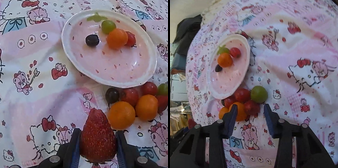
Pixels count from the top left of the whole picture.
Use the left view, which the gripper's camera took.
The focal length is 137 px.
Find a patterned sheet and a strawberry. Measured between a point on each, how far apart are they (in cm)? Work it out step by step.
Patterned sheet: at (8, 94), depth ≈ 18.2 cm
Strawberry: at (98, 137), depth ≈ 9.9 cm
Difference across the image ≈ 14.6 cm
Depth difference = 18.2 − 9.9 = 8.3 cm
Straight-line distance = √(difference across the image² + depth difference²) = √(14.6² + 8.3²) = 16.8 cm
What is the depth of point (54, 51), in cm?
22.1
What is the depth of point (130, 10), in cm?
29.6
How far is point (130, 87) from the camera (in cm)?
22.3
